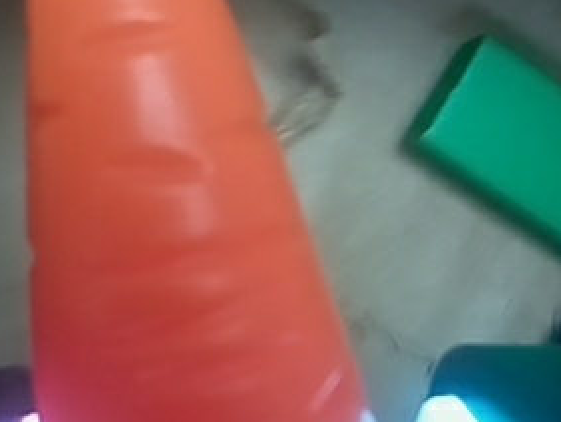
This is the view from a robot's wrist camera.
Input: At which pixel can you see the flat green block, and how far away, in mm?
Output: <554, 156>, 153 millimeters
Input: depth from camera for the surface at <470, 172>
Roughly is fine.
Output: 151 millimeters.
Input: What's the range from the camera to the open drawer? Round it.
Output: I can't see the open drawer here.
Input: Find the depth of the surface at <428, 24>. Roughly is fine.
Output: 156 millimeters, roughly.
